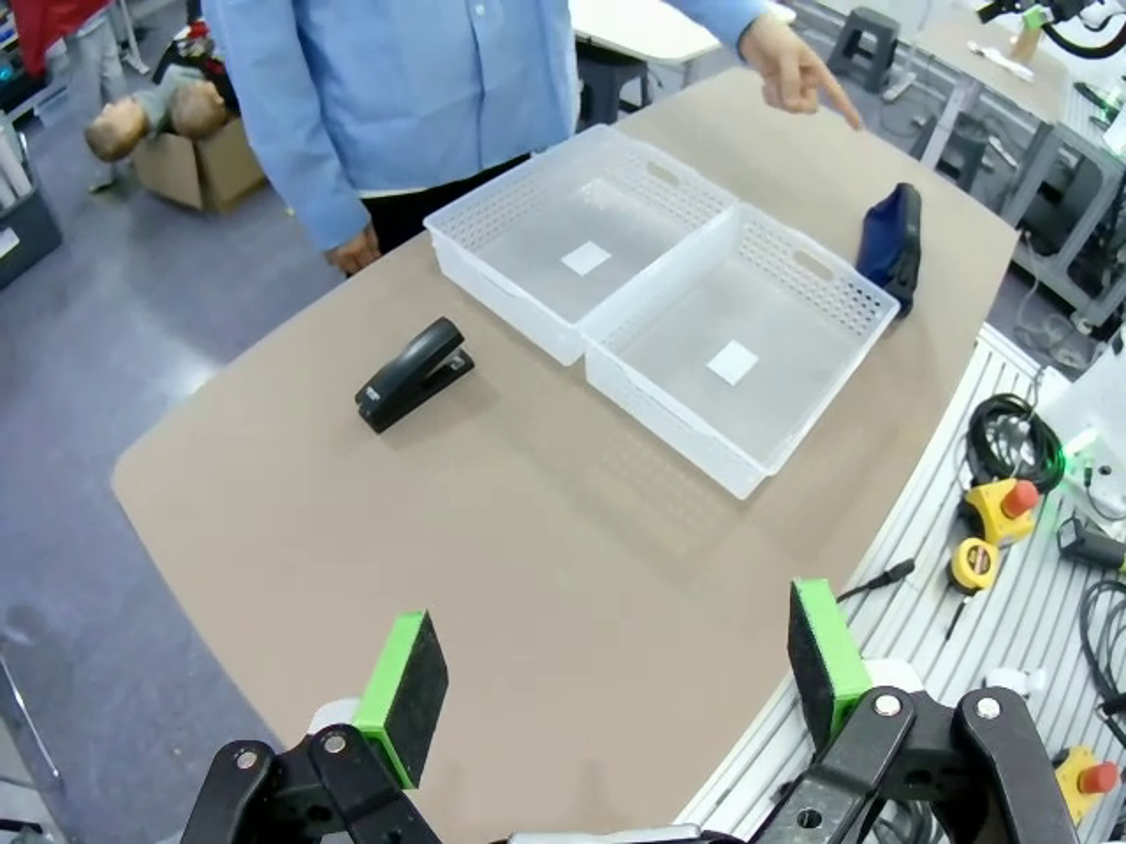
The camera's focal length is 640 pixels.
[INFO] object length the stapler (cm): 12
